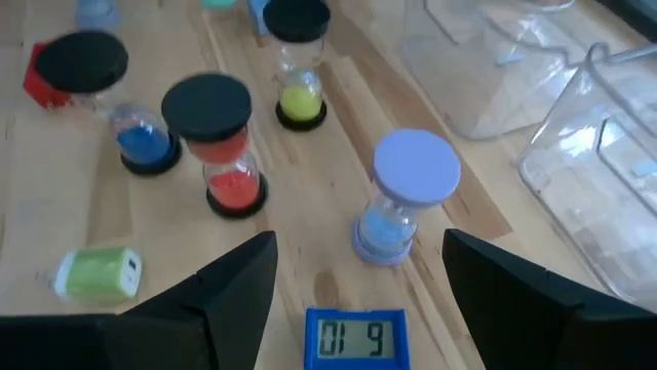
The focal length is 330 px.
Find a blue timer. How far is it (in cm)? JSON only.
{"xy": [357, 336], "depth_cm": 20.2}
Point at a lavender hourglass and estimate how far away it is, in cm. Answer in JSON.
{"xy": [403, 195], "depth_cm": 15.8}
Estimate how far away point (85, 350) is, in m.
0.035
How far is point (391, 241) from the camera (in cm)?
21.8
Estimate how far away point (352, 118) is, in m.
0.308
